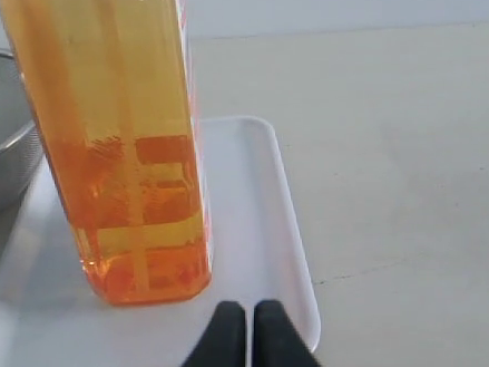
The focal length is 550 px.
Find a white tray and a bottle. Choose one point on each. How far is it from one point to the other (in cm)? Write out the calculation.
White tray: at (48, 343), depth ≈ 31.8 cm
Bottle: at (95, 15), depth ≈ 23.1 cm
Gap in the image plane ≈ 16.9 cm
Depth gap = 31.8 - 23.1 = 8.7 cm
Total distance = √(gap in the image plane² + depth gap²) = √(16.9² + 8.7²) = 19.0 cm
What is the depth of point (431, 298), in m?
0.330
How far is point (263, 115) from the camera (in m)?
0.518
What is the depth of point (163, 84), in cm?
25.2
